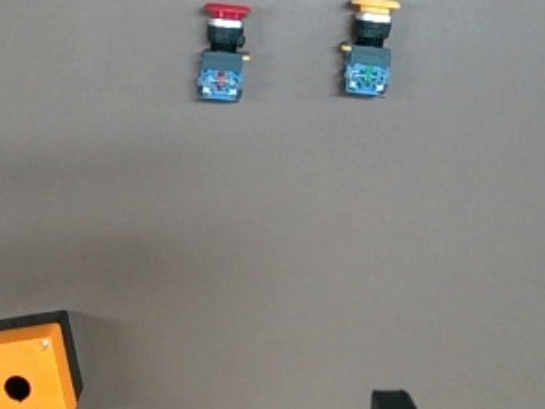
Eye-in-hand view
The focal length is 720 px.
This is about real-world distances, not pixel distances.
the spot at 77,136 → the spot at 237,144 length	0.136 meters
the spot at 237,144 camera distance	0.609 meters
the spot at 330,62 depth	0.598 meters
sensor-to-spot at 503,127 distance	0.621 meters
